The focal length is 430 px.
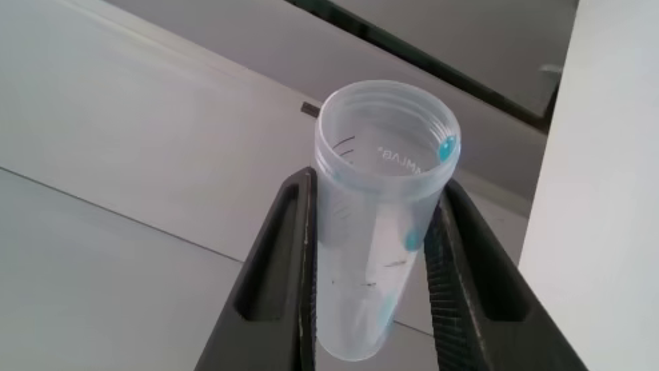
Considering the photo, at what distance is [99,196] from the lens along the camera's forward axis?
0.966 metres

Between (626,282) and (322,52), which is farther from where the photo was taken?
(322,52)

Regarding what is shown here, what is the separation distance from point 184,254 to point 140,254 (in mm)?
97

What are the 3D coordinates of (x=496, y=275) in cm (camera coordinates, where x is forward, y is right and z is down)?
(8.8, 3.4, 1.9)

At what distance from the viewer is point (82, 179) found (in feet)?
3.102

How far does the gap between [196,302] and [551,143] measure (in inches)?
33.12

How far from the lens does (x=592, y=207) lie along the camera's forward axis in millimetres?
302

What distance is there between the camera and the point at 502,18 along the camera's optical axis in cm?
151.8

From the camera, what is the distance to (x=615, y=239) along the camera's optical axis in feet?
0.898

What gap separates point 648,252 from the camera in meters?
0.249

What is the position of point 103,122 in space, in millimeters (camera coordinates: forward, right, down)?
(869, -458, -128)

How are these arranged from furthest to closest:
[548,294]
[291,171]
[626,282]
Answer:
[291,171] > [548,294] > [626,282]

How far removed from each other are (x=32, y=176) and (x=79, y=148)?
0.520 ft

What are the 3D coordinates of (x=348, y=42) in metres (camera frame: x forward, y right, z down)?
(1.012, 0.044, -0.331)

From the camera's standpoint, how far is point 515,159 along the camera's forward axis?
1120 millimetres

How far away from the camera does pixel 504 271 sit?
8.8 centimetres

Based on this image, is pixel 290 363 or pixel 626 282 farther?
pixel 626 282

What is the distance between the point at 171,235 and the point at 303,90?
1.541ft

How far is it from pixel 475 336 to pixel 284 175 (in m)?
0.828

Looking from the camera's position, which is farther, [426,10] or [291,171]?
[426,10]

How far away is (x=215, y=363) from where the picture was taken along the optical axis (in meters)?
0.069

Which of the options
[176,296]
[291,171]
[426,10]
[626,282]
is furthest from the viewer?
[426,10]

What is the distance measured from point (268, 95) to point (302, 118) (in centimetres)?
7.5
